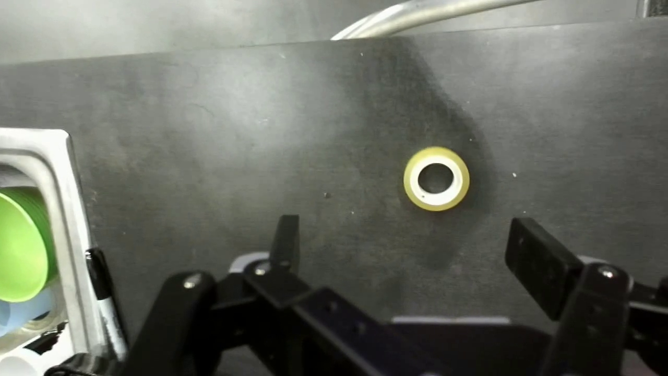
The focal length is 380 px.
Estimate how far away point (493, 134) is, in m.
0.272
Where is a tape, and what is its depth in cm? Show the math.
Position in the image: (436, 201)
Edges: (403, 179), (469, 179)
Span in the image = 469 - 403 = 66 px
Actual span ≈ 4.7 cm
Depth = focal length × actual span / span in the image = 380 × 4.7 / 66 = 27.1 cm
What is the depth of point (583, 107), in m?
0.256
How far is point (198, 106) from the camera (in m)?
0.315
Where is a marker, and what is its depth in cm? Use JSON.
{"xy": [107, 303], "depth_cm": 36.2}
